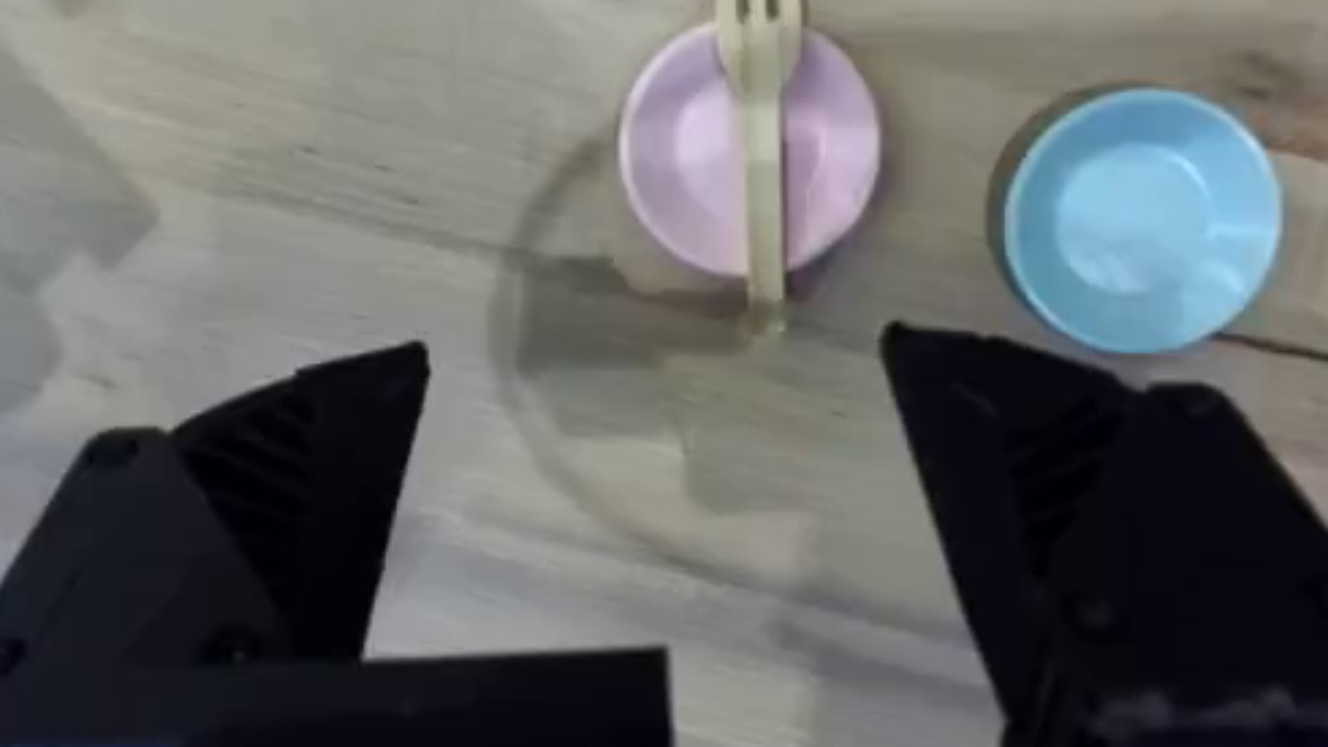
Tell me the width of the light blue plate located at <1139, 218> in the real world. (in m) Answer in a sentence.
Width-wise, the light blue plate located at <1139, 218> comes in at 0.083 meters.
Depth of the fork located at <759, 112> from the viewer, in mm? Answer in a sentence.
The fork located at <759, 112> has a depth from the camera of 304 millimeters.
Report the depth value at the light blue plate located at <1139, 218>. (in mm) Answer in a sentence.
The distance from the camera to the light blue plate located at <1139, 218> is 299 millimeters.
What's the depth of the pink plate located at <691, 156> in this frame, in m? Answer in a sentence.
Along the camera's viewing axis, the pink plate located at <691, 156> is 0.310 meters out.
